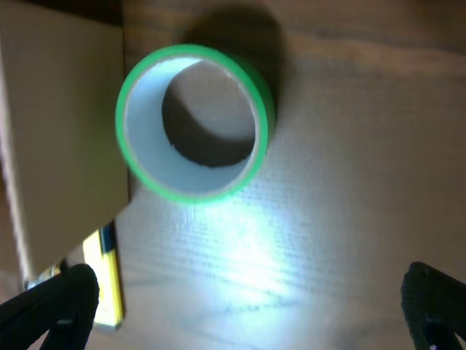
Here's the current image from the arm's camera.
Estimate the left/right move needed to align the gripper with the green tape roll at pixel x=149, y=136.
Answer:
Left by 66 millimetres
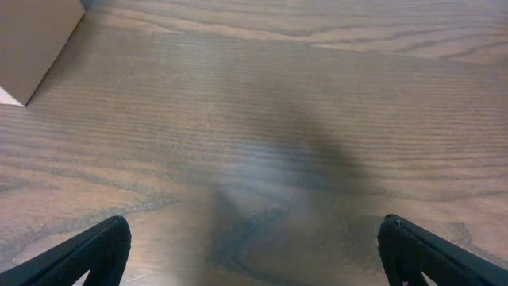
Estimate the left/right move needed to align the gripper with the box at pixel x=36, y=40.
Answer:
Left by 190 millimetres
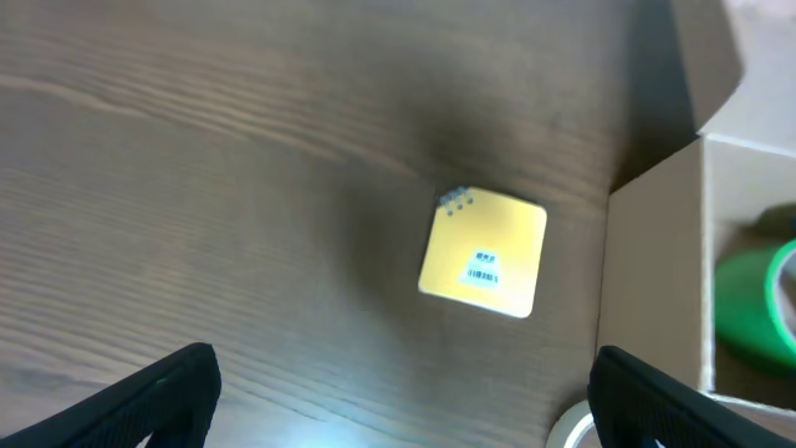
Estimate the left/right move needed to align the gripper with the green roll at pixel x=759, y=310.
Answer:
Right by 219 millimetres
